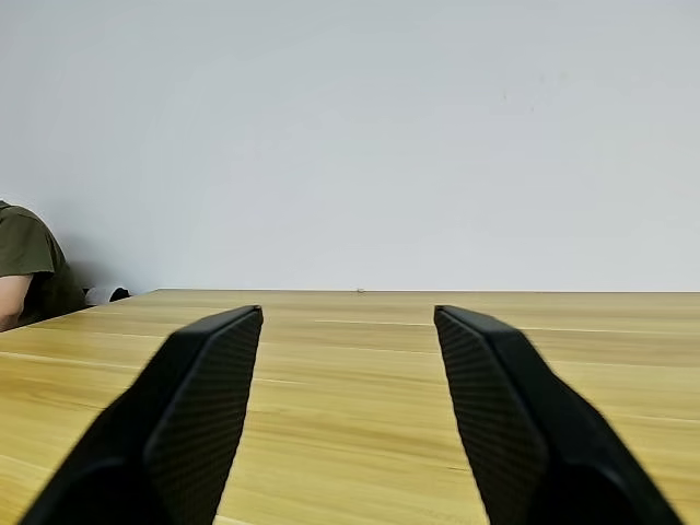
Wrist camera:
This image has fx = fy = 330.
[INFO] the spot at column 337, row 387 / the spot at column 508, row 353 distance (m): 0.352
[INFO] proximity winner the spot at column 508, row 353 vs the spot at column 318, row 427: spot at column 508, row 353
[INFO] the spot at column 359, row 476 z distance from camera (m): 0.267
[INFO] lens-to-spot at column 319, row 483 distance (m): 0.263
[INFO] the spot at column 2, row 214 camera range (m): 0.776
